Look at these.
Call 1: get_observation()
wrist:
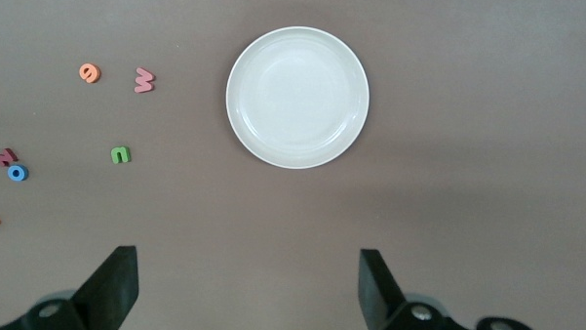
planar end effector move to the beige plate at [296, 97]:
right: 44 mm / up: 48 mm
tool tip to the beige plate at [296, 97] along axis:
387 mm
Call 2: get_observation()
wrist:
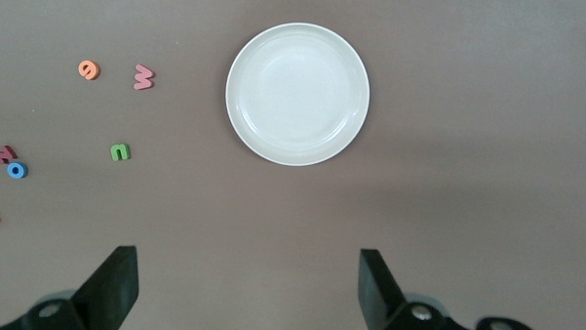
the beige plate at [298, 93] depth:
540 mm
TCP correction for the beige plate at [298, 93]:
right: 46 mm / up: 53 mm
